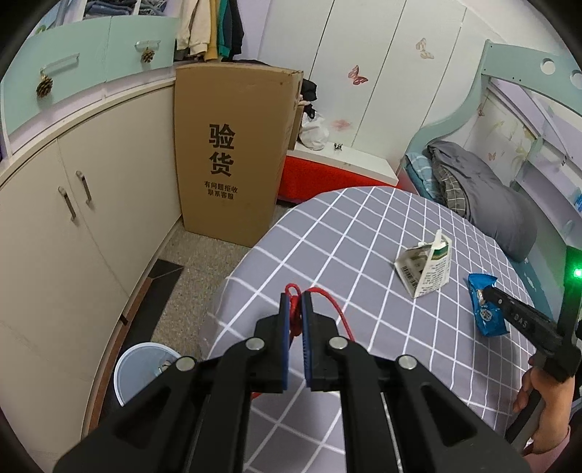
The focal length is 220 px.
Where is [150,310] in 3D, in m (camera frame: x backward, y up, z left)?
(-0.772, -0.283, 0.599)

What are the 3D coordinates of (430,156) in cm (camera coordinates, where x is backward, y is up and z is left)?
(-117.1, 56.2, -89.5)

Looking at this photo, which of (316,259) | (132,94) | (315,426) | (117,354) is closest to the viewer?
(315,426)

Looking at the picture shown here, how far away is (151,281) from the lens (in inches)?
33.90

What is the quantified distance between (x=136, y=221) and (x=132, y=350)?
46.8 centimetres

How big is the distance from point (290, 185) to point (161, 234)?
0.745 m

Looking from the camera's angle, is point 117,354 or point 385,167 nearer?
point 117,354

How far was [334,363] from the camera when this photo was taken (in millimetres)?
71

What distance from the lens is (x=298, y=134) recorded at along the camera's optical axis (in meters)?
1.142

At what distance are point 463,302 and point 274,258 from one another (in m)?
0.234

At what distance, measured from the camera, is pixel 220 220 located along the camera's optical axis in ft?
3.341

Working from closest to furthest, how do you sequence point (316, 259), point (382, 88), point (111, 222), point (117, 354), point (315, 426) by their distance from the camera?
point (315, 426)
point (316, 259)
point (111, 222)
point (117, 354)
point (382, 88)

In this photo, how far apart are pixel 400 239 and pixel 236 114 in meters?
0.682

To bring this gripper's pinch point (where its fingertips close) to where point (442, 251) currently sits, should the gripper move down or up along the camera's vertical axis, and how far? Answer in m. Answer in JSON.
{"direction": "up", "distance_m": 0.027}

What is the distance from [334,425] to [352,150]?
1.486m

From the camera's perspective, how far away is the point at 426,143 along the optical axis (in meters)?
1.200

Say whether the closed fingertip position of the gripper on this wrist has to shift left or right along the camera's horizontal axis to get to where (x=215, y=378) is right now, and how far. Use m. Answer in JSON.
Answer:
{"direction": "left", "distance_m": 0.024}

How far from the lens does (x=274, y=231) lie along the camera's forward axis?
0.223 meters

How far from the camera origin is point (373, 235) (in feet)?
0.833

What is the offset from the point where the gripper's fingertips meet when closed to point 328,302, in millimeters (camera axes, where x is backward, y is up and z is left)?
(-49, -14, -30)

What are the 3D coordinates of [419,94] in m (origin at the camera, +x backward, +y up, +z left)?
(-1.008, 0.941, -0.804)

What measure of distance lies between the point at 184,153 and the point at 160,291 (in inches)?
23.59

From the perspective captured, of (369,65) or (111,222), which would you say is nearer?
(111,222)

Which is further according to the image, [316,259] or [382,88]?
[382,88]

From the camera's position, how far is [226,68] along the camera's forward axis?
1.766 ft

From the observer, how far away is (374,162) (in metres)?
1.291

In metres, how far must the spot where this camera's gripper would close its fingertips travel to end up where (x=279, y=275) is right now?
0.059
